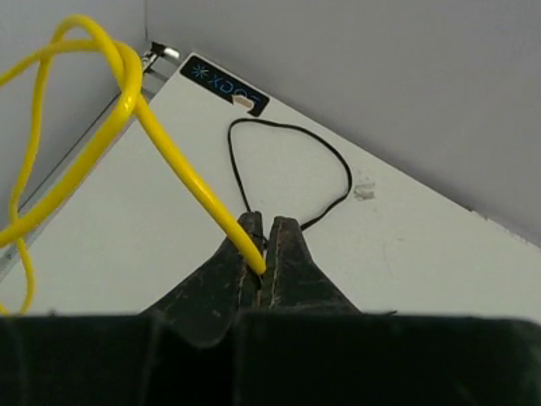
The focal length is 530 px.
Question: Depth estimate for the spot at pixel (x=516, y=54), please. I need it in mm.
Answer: Approximately 443 millimeters.

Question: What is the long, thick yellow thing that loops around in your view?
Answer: A yellow cable or cord

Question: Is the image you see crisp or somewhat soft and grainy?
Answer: Somewhat soft and grainy

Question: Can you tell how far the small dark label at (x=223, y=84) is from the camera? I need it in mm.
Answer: Approximately 645 millimeters.

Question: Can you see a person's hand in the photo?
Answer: No

